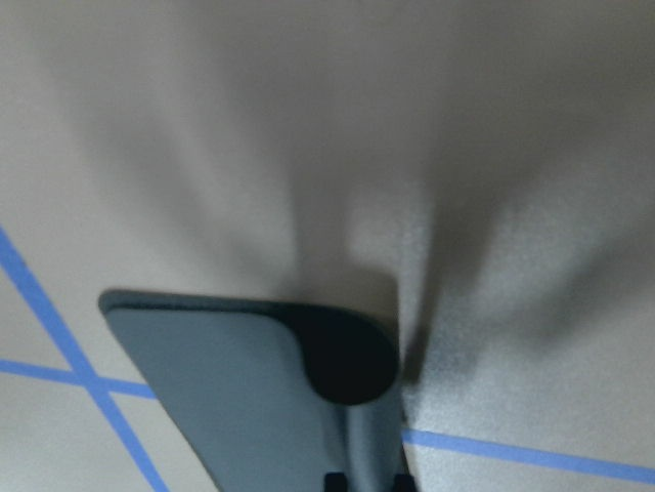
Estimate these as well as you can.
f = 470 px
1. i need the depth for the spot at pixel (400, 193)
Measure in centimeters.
9.7 cm.
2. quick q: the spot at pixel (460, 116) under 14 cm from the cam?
Yep.
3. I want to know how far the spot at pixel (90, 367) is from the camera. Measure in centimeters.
17.3 cm.
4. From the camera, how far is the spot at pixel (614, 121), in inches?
3.1 in.
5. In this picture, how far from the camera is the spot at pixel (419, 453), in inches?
6.5 in.
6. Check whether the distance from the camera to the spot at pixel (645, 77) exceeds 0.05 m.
Yep.
